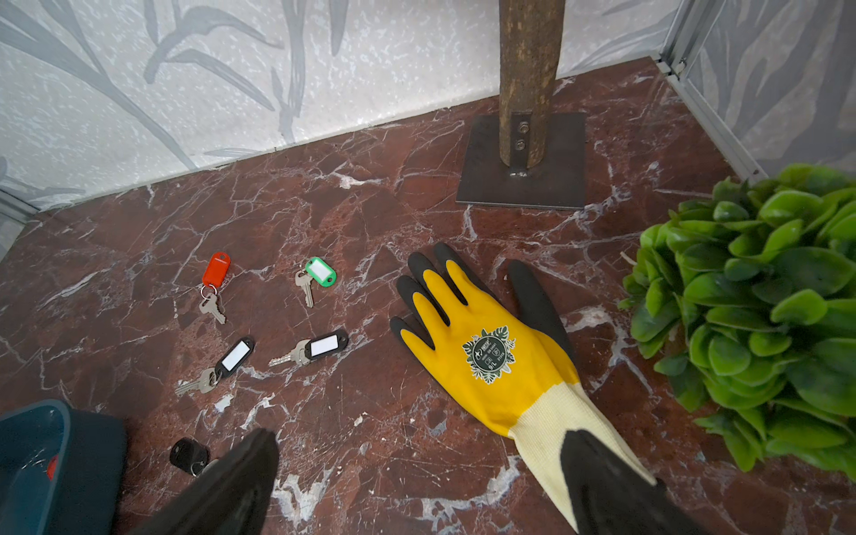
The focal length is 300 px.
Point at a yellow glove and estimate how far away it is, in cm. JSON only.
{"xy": [497, 359], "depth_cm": 25.6}
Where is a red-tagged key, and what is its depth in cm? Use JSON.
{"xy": [218, 266], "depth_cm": 40.0}
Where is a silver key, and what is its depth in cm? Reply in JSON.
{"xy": [206, 381], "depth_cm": 33.8}
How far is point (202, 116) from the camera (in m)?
0.490
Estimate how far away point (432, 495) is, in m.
0.247
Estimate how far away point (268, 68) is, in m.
0.436
